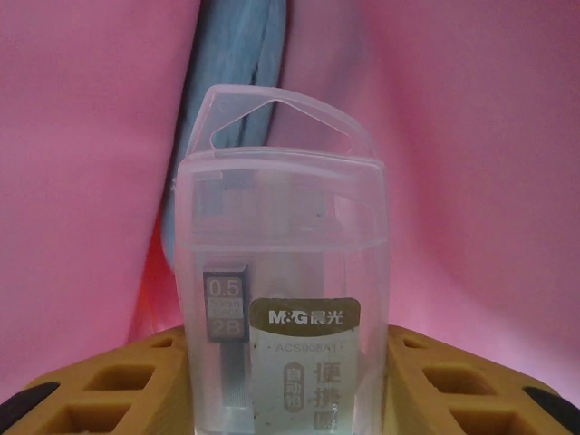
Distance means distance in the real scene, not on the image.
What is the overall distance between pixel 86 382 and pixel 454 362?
71 millimetres

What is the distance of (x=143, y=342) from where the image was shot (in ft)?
0.267

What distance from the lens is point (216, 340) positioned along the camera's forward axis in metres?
0.077

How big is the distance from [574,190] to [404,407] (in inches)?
3.18

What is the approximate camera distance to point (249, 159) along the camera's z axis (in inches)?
2.96

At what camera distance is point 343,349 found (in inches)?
2.90

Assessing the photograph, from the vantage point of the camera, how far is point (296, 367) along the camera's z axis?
7.3 centimetres

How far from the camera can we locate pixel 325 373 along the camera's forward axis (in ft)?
0.242

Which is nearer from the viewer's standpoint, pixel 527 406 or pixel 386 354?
pixel 527 406

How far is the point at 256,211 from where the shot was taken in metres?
0.075

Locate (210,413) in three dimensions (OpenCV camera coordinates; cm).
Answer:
(-1.7, 4.4, 7.9)

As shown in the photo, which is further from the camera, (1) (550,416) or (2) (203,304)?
(2) (203,304)

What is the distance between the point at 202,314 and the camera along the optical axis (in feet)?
0.254

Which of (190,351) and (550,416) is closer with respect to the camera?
(550,416)

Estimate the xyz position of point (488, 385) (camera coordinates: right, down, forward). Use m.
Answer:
(0.037, 0.032, 0.066)

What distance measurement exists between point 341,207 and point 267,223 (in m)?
0.016
